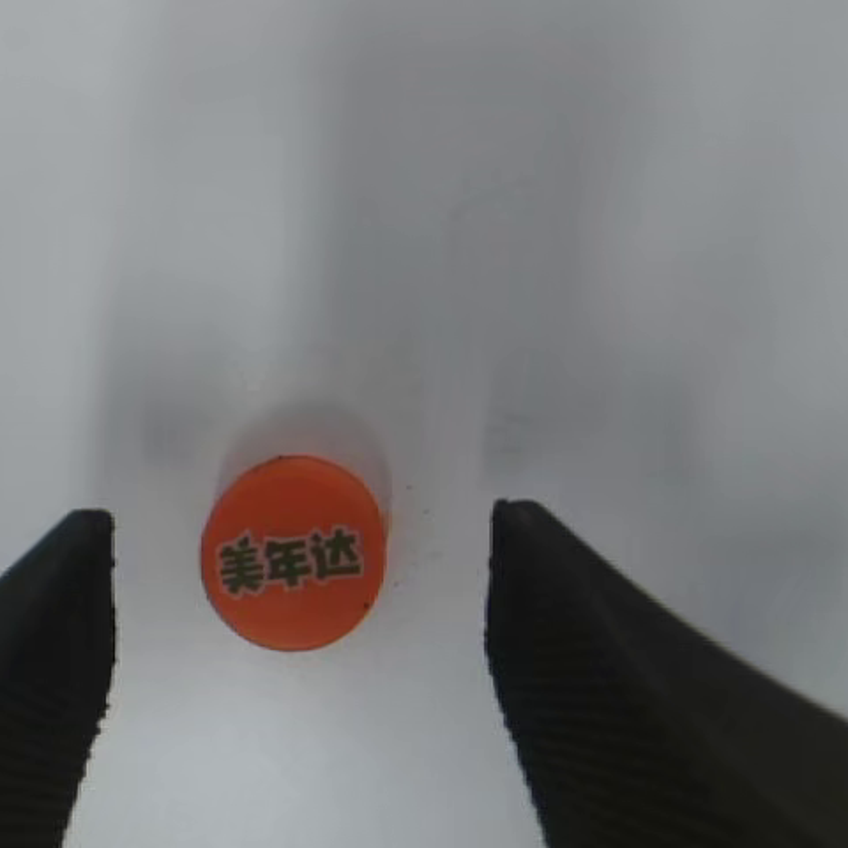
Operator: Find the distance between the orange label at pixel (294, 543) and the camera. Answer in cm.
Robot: 13.9
